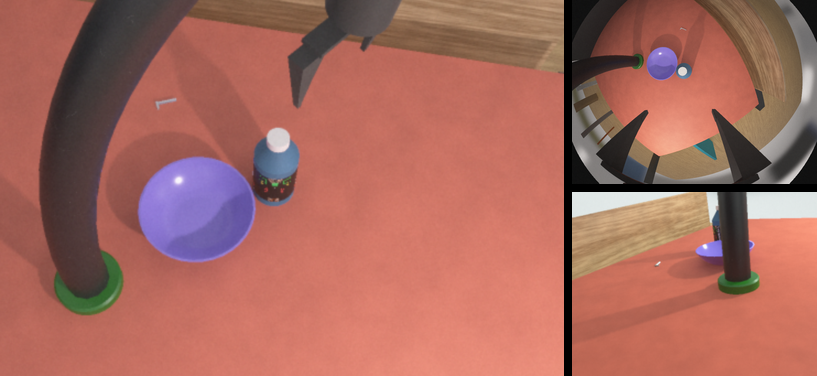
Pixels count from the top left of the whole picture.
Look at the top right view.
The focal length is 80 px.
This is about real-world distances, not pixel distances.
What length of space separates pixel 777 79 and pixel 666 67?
0.658 meters

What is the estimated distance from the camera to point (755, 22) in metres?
0.216

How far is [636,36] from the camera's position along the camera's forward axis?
330 millimetres

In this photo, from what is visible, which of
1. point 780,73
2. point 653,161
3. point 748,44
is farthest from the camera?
point 653,161

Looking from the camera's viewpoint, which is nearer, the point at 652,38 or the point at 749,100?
the point at 652,38

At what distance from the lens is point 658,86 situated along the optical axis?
42.6 cm

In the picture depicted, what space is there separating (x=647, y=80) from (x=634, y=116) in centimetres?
31.6

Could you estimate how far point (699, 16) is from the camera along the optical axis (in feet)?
1.044

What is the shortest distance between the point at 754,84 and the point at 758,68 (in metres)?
0.221

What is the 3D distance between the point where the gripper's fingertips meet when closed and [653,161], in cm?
207.5

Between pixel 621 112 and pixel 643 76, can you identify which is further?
pixel 621 112

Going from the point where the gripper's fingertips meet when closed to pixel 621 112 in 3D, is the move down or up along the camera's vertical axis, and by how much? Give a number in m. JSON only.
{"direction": "down", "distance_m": 0.139}

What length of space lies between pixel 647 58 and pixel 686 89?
11.42 inches

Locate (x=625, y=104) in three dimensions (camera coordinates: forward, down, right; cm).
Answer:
(45.2, 8.9, -51.3)

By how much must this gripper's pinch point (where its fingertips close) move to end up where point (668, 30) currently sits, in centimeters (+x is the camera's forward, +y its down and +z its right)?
(21.8, -35.7, -11.6)

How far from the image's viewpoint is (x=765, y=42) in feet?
0.836

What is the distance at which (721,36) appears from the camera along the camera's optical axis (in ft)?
1.165

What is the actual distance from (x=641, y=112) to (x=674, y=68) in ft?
1.242

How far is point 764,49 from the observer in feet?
0.967

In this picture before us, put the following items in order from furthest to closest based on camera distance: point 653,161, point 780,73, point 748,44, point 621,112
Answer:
point 653,161
point 621,112
point 748,44
point 780,73

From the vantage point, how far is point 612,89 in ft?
1.364

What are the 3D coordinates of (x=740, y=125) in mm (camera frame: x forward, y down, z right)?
(1628, 796, 1096)

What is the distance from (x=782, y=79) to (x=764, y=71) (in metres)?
0.148

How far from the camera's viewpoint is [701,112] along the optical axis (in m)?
0.478

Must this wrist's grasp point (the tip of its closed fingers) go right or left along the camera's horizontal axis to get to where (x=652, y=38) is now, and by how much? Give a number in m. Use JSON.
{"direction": "left", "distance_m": 0.207}

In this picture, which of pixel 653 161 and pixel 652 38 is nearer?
pixel 652 38

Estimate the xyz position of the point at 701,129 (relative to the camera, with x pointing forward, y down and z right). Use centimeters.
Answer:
(51.7, 25.5, 4.7)
